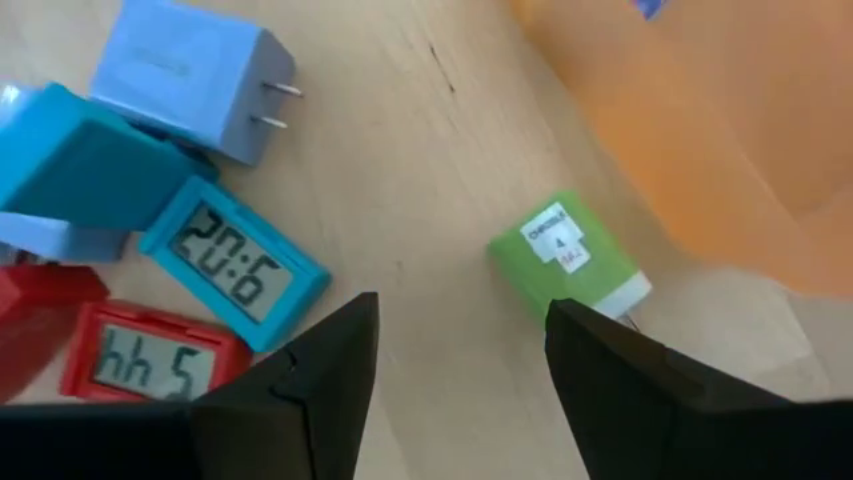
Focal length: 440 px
From the lens, the teal clock @ [233, 275] is about 0.149m away.
Measured point to point, the red clock @ [153, 352] and the blue plug adapter @ [193, 72] are 0.097m apart.
Of the teal block and the blue plug adapter, the shallower in depth is the teal block.
